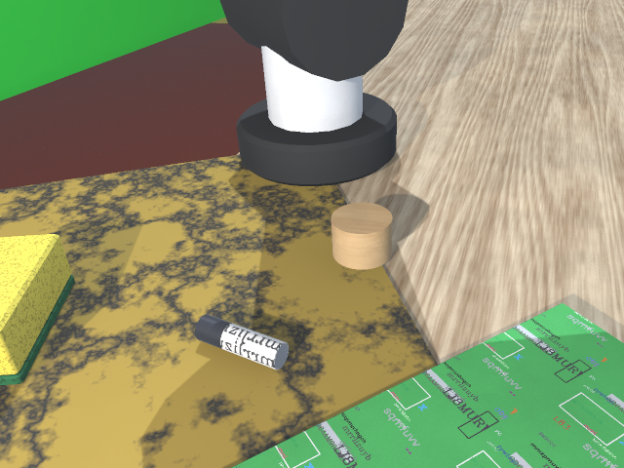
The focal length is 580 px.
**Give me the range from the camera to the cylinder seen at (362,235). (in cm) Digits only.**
34.6

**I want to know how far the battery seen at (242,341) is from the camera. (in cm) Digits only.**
29.3

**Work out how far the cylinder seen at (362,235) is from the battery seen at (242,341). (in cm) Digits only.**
9.9

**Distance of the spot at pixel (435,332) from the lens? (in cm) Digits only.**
31.2

